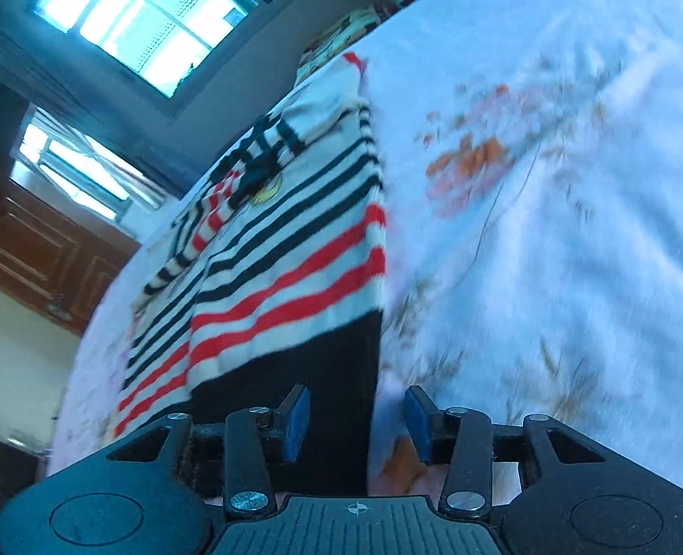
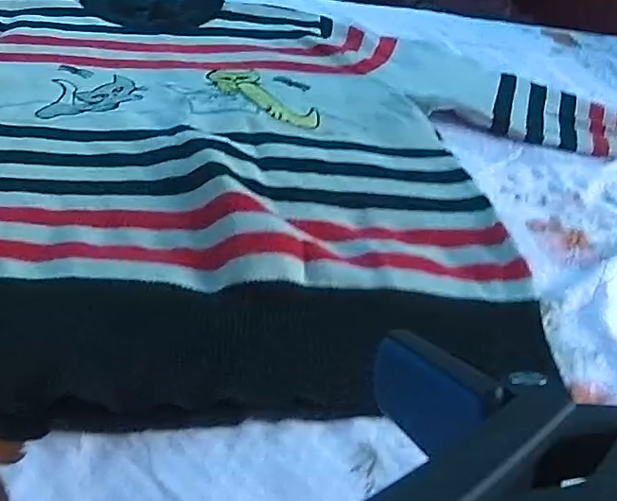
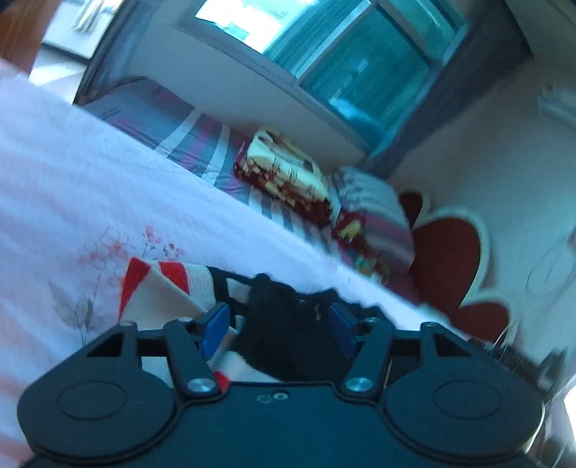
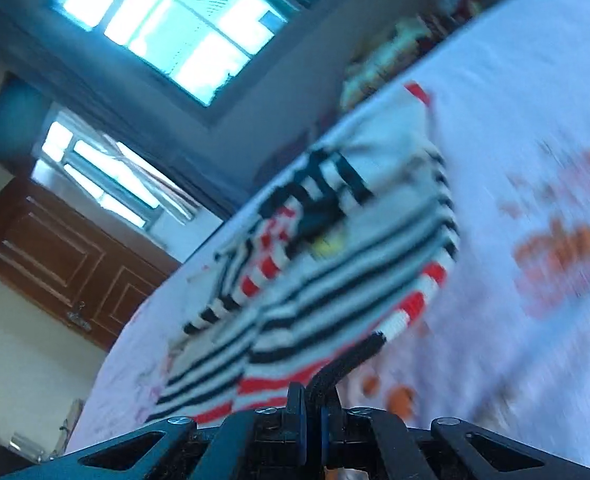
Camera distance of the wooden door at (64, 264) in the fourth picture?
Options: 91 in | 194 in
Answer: 91 in
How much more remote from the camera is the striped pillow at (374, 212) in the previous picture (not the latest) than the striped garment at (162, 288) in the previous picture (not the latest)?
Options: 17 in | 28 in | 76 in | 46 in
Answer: 46 in
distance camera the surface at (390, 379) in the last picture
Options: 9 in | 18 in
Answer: 9 in
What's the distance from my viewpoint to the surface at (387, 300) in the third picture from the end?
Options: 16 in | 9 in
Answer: 16 in
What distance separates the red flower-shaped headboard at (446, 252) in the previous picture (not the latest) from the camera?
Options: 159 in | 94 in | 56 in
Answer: 56 in
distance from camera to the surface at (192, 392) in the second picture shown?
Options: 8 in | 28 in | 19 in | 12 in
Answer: 12 in
